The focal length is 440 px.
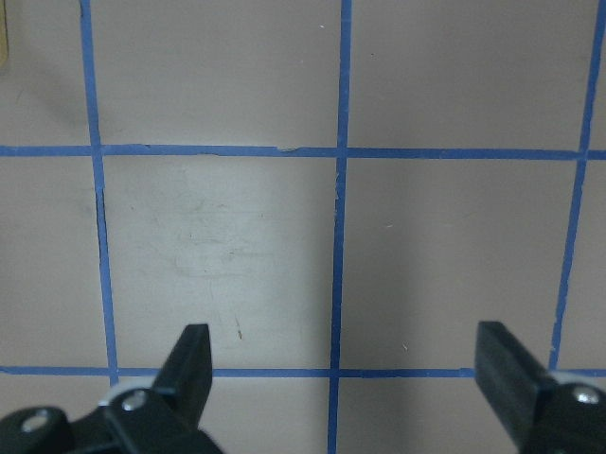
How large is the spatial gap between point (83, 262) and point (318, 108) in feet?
0.936

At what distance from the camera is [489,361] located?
0.134 metres

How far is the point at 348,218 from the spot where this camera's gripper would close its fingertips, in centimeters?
29.5

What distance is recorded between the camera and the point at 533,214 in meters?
0.451

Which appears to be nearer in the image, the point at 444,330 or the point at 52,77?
the point at 52,77

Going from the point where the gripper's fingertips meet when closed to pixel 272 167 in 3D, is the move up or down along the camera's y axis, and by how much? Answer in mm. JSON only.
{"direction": "up", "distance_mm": 96}

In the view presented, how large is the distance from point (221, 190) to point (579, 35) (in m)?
0.373

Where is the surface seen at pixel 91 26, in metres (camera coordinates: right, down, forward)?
(-0.203, -0.185, 0.409)

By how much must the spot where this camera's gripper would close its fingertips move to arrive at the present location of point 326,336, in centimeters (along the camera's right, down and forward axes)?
(0.5, 8.0, 31.6)

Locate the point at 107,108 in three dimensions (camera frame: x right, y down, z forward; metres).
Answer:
(-0.195, -0.112, 0.424)

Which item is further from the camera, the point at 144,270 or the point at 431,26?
the point at 144,270

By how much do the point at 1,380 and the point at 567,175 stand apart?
0.635m

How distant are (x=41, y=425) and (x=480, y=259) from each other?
436 millimetres

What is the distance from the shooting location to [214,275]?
459mm

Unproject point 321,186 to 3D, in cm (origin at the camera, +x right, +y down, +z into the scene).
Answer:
(1.1, -3.9, 44.2)

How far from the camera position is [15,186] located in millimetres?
437

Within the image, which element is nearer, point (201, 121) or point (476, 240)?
point (201, 121)

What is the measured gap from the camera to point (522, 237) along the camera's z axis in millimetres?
456

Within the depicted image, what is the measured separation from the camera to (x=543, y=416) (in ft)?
0.315

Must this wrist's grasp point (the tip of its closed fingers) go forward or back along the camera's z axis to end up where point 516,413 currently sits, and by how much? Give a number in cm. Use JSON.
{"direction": "back", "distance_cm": 4.4}

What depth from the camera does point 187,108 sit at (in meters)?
0.425

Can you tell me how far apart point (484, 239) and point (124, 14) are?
16.18 inches

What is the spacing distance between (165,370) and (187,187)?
34.5 centimetres

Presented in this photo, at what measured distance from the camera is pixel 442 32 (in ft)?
1.360

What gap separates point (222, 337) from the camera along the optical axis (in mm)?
473
